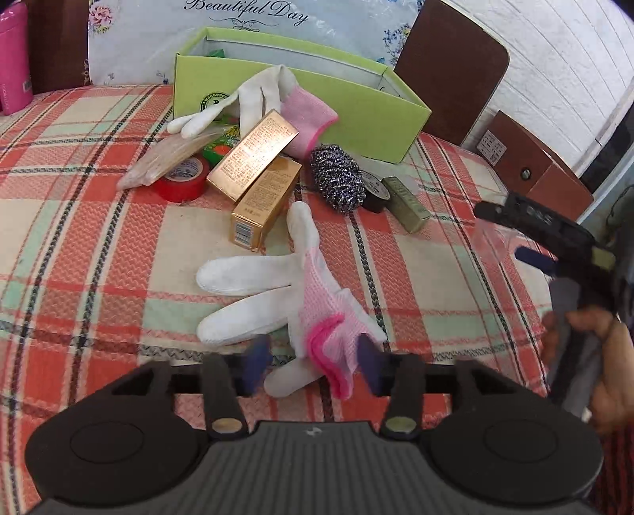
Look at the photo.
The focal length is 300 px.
The steel scourer at (337,178) less wide than 2.3 cm? -> no
What's the z-distance of the white glove at (274,285) from the camera? No need to be exact. -> 19 cm
Find the real distance, not the image one, between the floral bag at (246,23) and the green box at (365,106). No need to be exact. -> 22 cm
Please compute the straight-line distance between the white glove at (274,285) and the olive box at (408,204). No need to be exact. -> 16 cm
